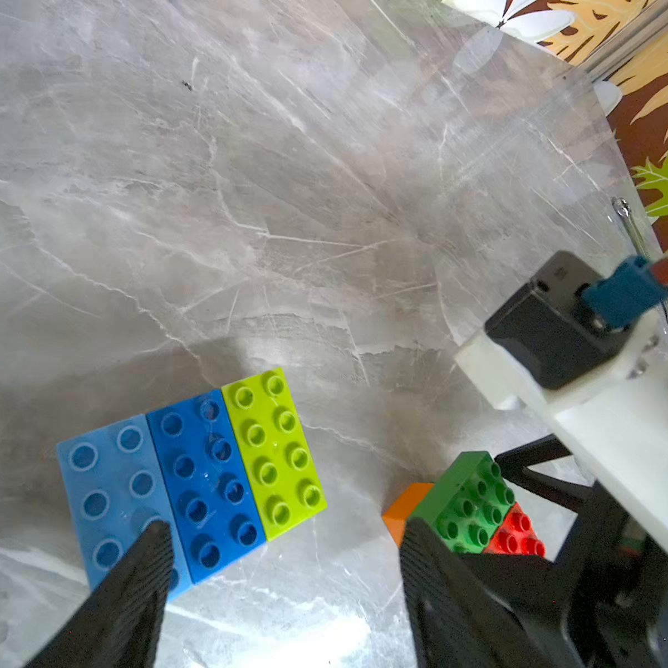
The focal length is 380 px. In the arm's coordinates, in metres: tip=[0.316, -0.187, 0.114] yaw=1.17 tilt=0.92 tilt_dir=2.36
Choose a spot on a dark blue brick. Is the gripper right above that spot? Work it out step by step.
Dark blue brick: at (220, 527)
Where the gripper would land: (218, 520)
Offset right in the image ~ 0.001 m
Offset up in the image ~ -0.003 m
Image right, in the arm's axes = (cos(yaw), sin(yaw)) = (cos(1.17), sin(1.17)) = (0.390, 0.921)
Image up, in the arm's axes = (-sin(yaw), cos(yaw)) = (-0.921, 0.390)
Move = offset right * image right + offset up * image up = 0.001 * (0.390, 0.921) + (-0.003) * (-0.921, 0.390) = (0.003, 0.000) m
Goal = tip + move = (0.316, -0.187) + (0.003, 0.000) = (0.319, -0.187) m
Length of the move = sqrt(0.003**2 + 0.000**2) = 0.003 m
Lined up (within 0.02 m)? 0.003 < 0.02, so yes
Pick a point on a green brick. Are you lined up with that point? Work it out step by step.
Green brick: at (283, 476)
Where the gripper would land: (218, 520)
Offset right in the image ~ 0.029 m
Offset up in the image ~ 0.016 m
Image right, in the arm's axes = (cos(yaw), sin(yaw)) = (cos(1.17), sin(1.17)) = (0.390, 0.921)
Image up, in the arm's axes = (-sin(yaw), cos(yaw)) = (-0.921, 0.390)
Move = offset right * image right + offset up * image up = 0.029 * (0.390, 0.921) + 0.016 * (-0.921, 0.390) = (-0.003, 0.033) m
Goal = tip + move = (0.316, -0.187) + (-0.003, 0.033) = (0.313, -0.154) m
Length of the move = sqrt((-0.003)**2 + 0.033**2) = 0.033 m
Lined up (within 0.02 m)? 0.033 >= 0.02, so no
